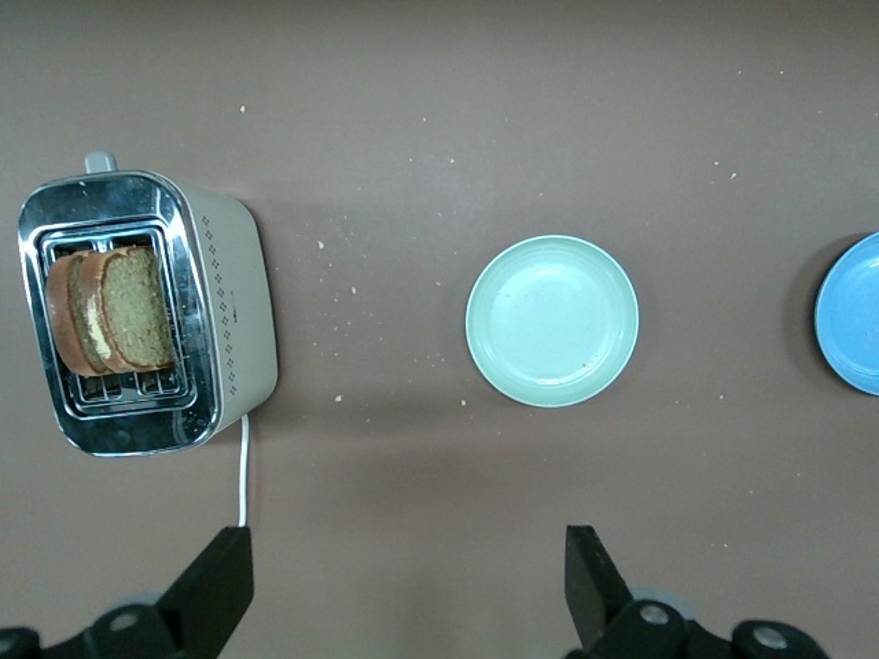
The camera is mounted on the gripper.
Operator: If air were blown at the toaster from the photo's middle outward, which way would the toaster be pushed, left or right?
Robot: left
Operator: For someone being photographed and looking back at this camera, is the toaster on their right or left?
Robot: right
